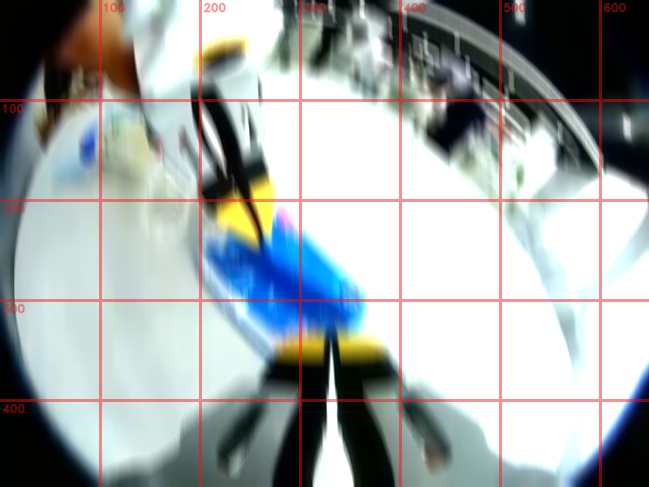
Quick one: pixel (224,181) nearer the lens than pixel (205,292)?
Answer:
Yes.
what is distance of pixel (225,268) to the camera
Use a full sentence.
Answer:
From the viewpoint of this photo, pixel (225,268) is 16.3 cm away.
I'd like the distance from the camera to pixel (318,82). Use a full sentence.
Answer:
As far as I can tell, pixel (318,82) is 70.2 cm from the camera.
